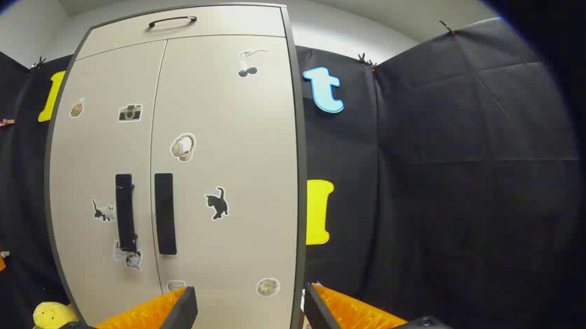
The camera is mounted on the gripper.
Distance of pixel 234,119 from camera < 0.57 metres?
(A) Yes (B) No
Answer: (A) Yes
What depth would a depth sensor at the camera report for the tall beige shoe cabinet @ 219,141?
(A) 0.09 metres (B) 0.17 metres (C) 0.36 metres
Answer: (C) 0.36 metres
depth from camera for pixel 421,139
(A) 1.72 metres (B) 0.91 metres
Answer: (B) 0.91 metres
What is the Euclidean distance between the tall beige shoe cabinet @ 219,141 and pixel 273,67?
(A) 0.11 metres (B) 0.20 metres
Answer: (B) 0.20 metres
Pick the nearer of pixel 371,41 and pixel 273,67.
(A) pixel 371,41 (B) pixel 273,67
Answer: (B) pixel 273,67
